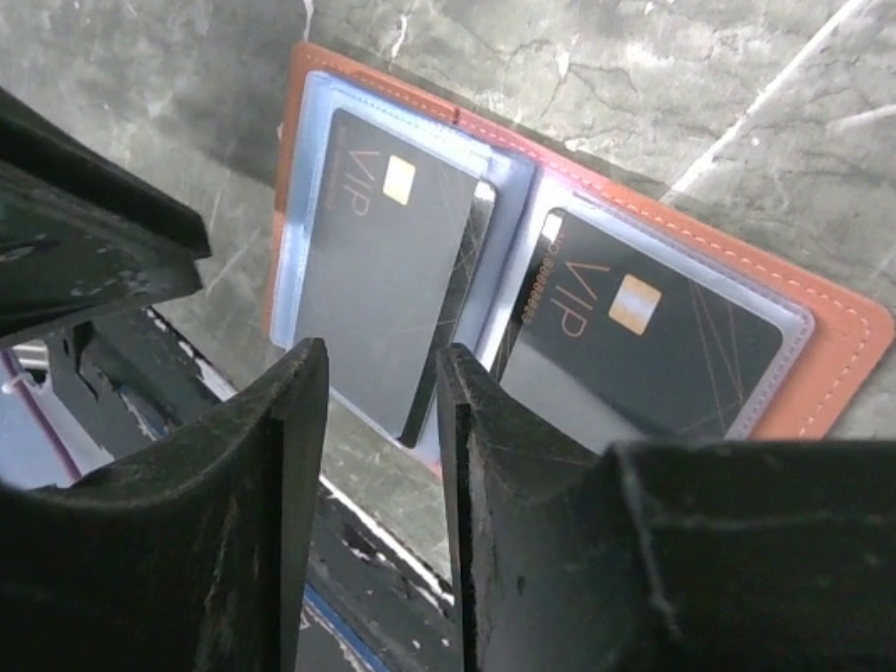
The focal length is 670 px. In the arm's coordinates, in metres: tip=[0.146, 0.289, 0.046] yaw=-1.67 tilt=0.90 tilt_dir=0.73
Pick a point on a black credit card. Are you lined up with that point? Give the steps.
Black credit card: at (400, 223)
Spot straight below the gripper: (468, 315)
Gap right in the picture ~ -0.022 m
Gap up in the picture ~ 0.020 m
Picture right, in the arm's axes = (cos(yaw), sin(yaw)) = (cos(-1.67), sin(-1.67)) = (-0.099, -0.995)
Picture up, in the arm's axes = (-sin(yaw), cos(yaw)) = (0.995, -0.099)
Move = gap right * picture right + gap up * picture up = -0.022 * (-0.099, -0.995) + 0.020 * (0.995, -0.099) = (0.022, 0.020) m
New position = tip + move = (0.146, 0.289) + (0.022, 0.020) = (0.168, 0.309) m
Distance to move = sqrt(0.022**2 + 0.020**2) = 0.030 m
Lined up (within 0.02 m)? 0.030 >= 0.02, so no
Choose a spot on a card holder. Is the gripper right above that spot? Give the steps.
Card holder: at (851, 336)
Spot straight below the gripper: (468, 315)
Gap right in the picture ~ 0.080 m
Gap up in the picture ~ 0.015 m (measured in the arm's xy plane; from this camera angle, the point appears below the landing spot)
Picture right, in the arm's axes = (cos(yaw), sin(yaw)) = (cos(-1.67), sin(-1.67)) = (-0.099, -0.995)
Picture up, in the arm's axes = (-sin(yaw), cos(yaw)) = (0.995, -0.099)
Move = gap right * picture right + gap up * picture up = 0.080 * (-0.099, -0.995) + 0.015 * (0.995, -0.099) = (0.007, -0.081) m
New position = tip + move = (0.146, 0.289) + (0.007, -0.081) = (0.153, 0.208) m
Distance to move = sqrt(0.007**2 + (-0.081)**2) = 0.081 m
Lined up (within 0.02 m)? 0.081 >= 0.02, so no
